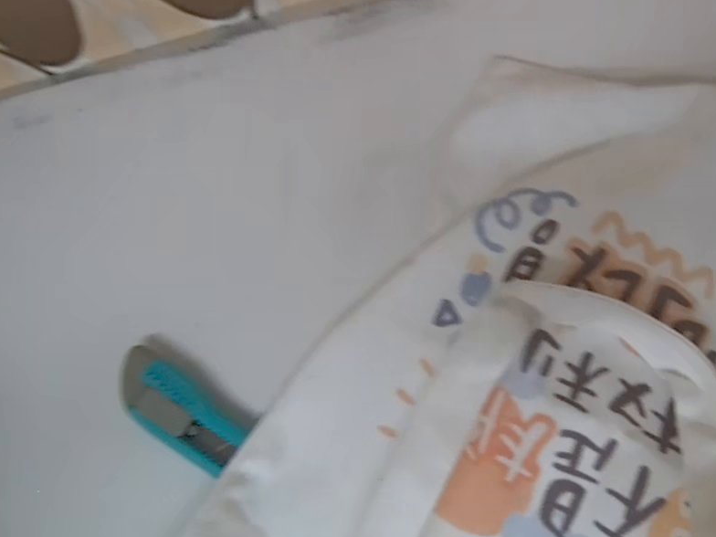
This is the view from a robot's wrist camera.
Of the spot at [149, 494] and the spot at [11, 353], the more distant from the viewpoint is the spot at [11, 353].
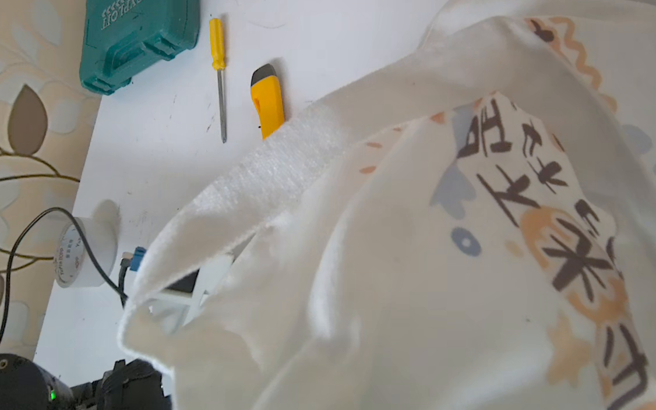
Of the spot at [115, 162] and the spot at [205, 141], the more distant from the viewpoint is the spot at [115, 162].
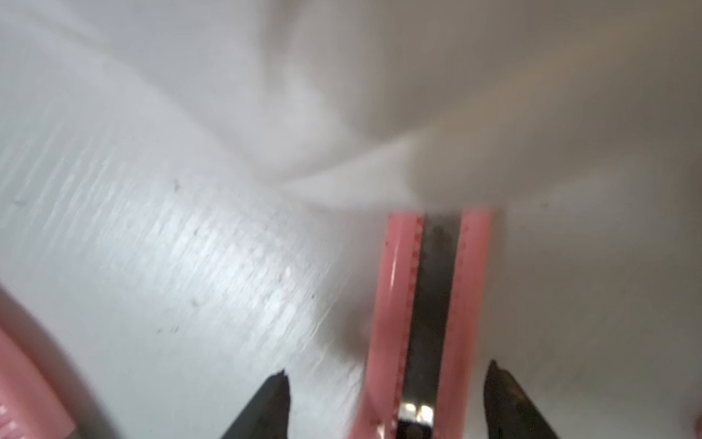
Of the spot at [675, 182] and the spot at [191, 433], the more distant from the viewpoint is the spot at [191, 433].
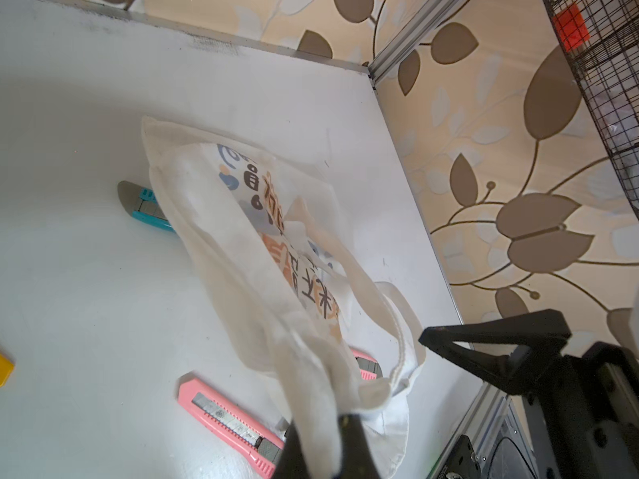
Of the spot at [361, 174] and the spot at [42, 205], the more distant from the viewpoint is the spot at [361, 174].
